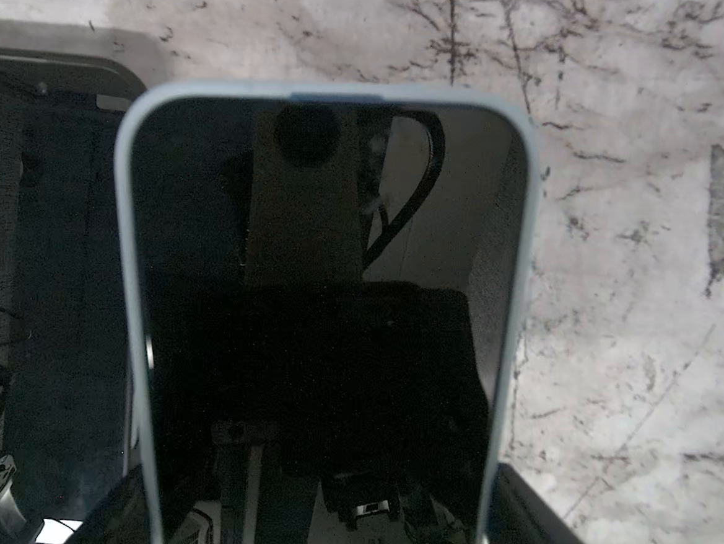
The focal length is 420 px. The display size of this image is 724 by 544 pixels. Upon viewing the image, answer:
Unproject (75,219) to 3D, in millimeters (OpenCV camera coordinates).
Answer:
(-81, -14, 110)

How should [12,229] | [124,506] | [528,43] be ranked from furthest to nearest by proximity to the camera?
[528,43] > [12,229] > [124,506]

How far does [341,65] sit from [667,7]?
0.354 feet

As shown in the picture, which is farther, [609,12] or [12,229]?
[609,12]

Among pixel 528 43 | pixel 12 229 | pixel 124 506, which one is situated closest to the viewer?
pixel 124 506

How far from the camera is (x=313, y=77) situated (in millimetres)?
127

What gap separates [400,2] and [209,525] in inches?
5.65

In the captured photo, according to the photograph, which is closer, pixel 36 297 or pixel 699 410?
pixel 36 297

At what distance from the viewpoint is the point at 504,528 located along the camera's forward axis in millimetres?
93

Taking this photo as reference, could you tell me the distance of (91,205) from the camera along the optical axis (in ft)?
0.36

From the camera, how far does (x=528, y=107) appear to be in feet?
0.45

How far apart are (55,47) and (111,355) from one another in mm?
89

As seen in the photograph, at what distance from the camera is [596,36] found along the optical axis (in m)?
0.14

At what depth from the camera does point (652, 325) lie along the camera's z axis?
5.86 inches

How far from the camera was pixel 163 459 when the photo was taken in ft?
0.28

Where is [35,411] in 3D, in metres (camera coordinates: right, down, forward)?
(-0.095, 0.038, 0.115)

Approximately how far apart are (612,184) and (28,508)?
0.20m

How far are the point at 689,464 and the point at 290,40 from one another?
0.616 feet

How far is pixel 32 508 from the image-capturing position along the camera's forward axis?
11.7 centimetres

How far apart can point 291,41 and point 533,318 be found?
0.11 m

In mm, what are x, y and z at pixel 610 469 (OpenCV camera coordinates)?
(83, 62, 151)

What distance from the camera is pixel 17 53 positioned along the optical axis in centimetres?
10.4
